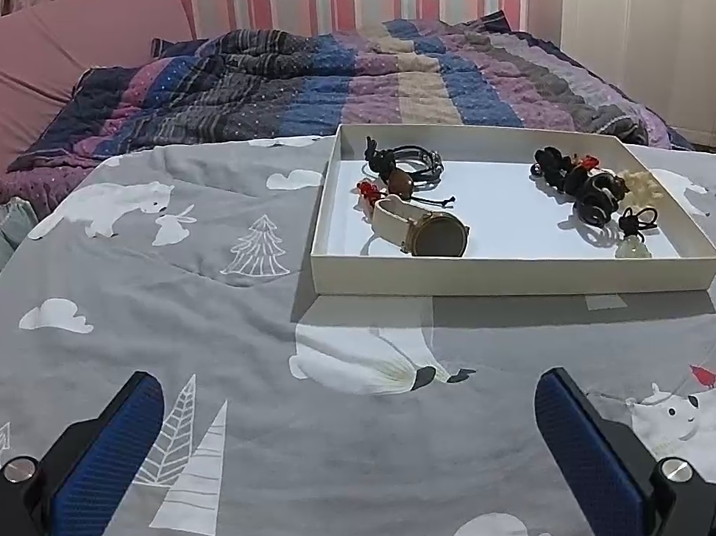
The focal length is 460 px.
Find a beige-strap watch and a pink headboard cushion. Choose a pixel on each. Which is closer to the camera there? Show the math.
Beige-strap watch: pixel (426, 233), depth ≈ 32.0 cm
Pink headboard cushion: pixel (1, 76), depth ≈ 116.7 cm
Comparison: 32.0 < 116.7
Closer: beige-strap watch
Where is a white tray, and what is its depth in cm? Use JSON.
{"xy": [528, 240], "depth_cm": 36.1}
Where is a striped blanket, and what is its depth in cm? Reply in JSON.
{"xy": [250, 84], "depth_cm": 157.2}
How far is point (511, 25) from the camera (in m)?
2.575
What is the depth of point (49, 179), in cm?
113.0
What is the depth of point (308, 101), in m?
1.354
